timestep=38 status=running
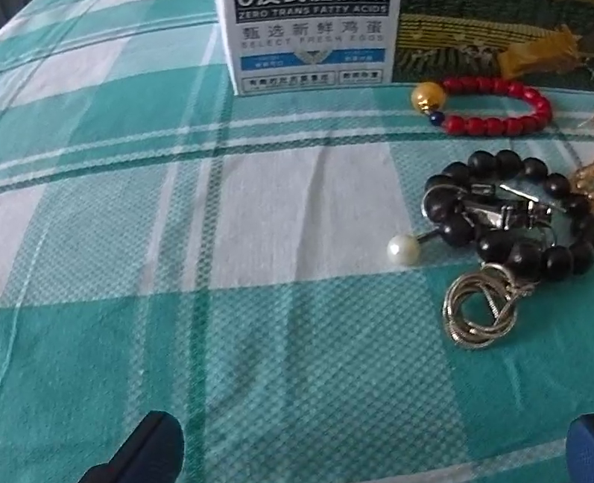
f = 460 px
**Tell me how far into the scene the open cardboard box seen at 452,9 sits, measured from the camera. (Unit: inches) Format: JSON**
{"result_in": 8.3}

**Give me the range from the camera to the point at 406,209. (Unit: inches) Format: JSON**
{"result_in": 7.2}

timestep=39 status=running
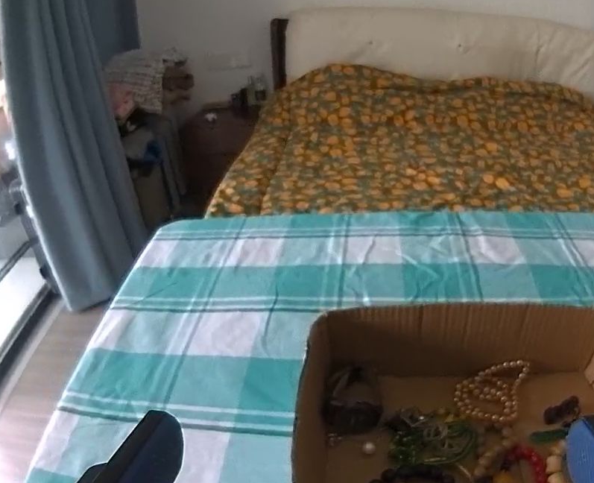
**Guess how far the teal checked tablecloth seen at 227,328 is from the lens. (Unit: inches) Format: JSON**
{"result_in": 21.3}

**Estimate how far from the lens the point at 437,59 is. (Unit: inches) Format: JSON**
{"result_in": 82.2}

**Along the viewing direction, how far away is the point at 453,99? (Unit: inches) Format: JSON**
{"result_in": 78.0}

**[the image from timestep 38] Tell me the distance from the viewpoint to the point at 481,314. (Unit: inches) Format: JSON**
{"result_in": 5.6}

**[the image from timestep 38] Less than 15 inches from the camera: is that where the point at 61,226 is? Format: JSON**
{"result": true}

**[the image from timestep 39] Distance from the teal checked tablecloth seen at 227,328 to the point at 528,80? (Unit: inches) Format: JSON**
{"result_in": 85.8}

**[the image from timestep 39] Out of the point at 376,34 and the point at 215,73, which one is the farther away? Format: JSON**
{"result": "point at 215,73"}

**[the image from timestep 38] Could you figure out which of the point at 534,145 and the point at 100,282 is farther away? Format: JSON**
{"result": "point at 534,145"}

